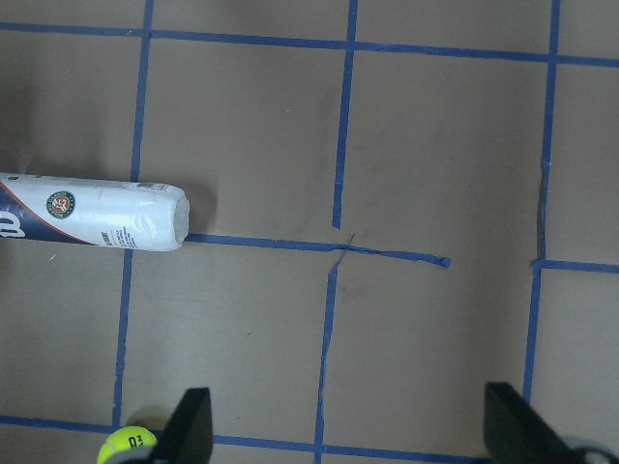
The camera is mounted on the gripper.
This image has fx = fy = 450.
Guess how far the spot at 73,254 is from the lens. 538 millimetres
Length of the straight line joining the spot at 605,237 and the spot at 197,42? 532 millimetres
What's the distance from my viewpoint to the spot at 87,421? 540 millimetres
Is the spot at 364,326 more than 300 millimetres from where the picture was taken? yes
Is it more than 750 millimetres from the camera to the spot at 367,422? no
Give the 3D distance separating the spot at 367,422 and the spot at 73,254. 404 millimetres
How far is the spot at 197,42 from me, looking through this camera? 530 millimetres
